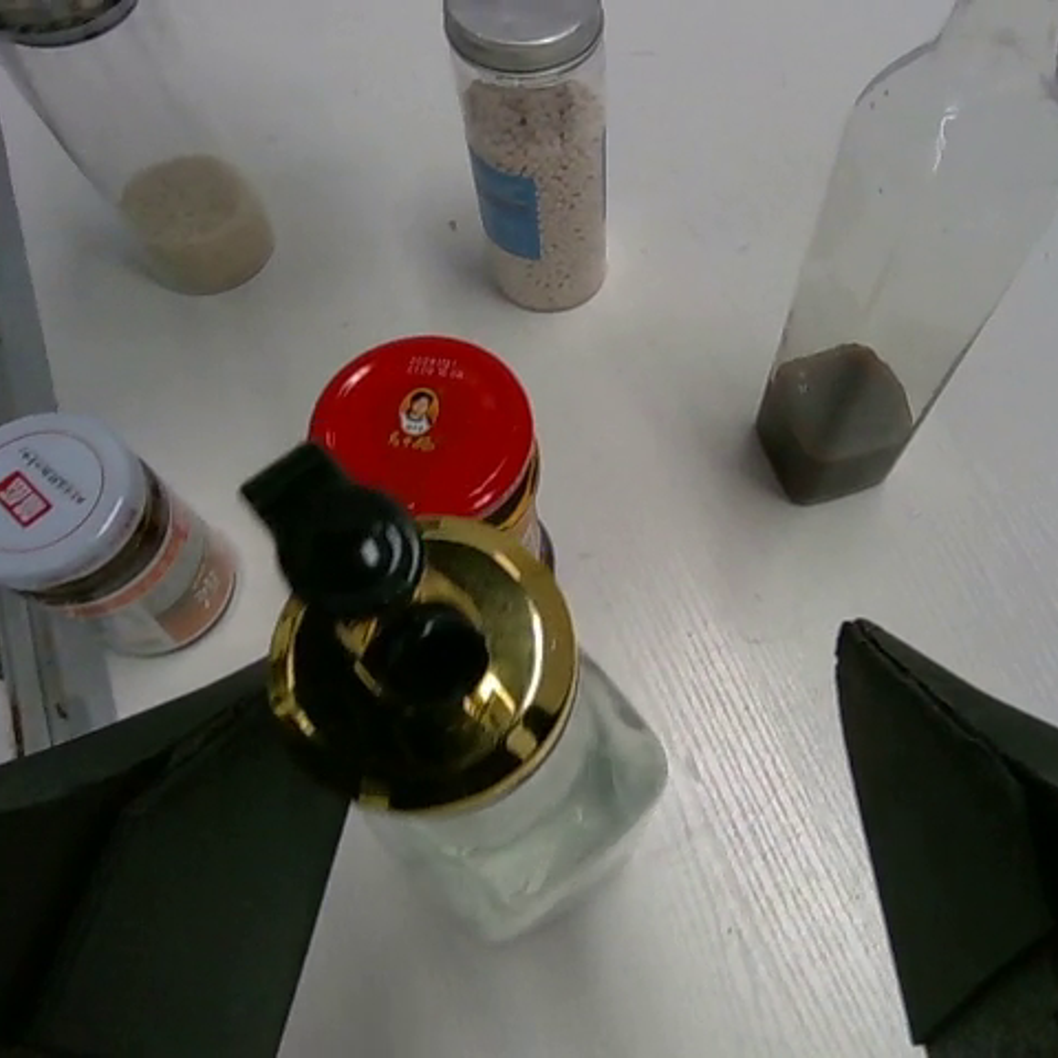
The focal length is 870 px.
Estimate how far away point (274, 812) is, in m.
0.11
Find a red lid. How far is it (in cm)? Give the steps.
Pixel: (424, 419)
Edges: (342, 371), (524, 473)
Size in pixels = √((524 − 342)² + (473 − 371)²) = 209 px
Actual size ≈ 6.4 cm
Depth = focal length × actual size / size in pixels = 870 × 6.4 / 209 = 26.6 cm
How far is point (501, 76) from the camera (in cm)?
31.0
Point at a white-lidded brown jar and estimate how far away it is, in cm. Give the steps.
Pixel: (51, 512)
Edges: (51, 607), (135, 454)
Size in pixels = √((135 − 51)² + (607 − 454)²) = 175 px
Actual size ≈ 6.0 cm
Depth = focal length × actual size / size in pixels = 870 × 6.0 / 175 = 29.8 cm
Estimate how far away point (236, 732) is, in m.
0.10
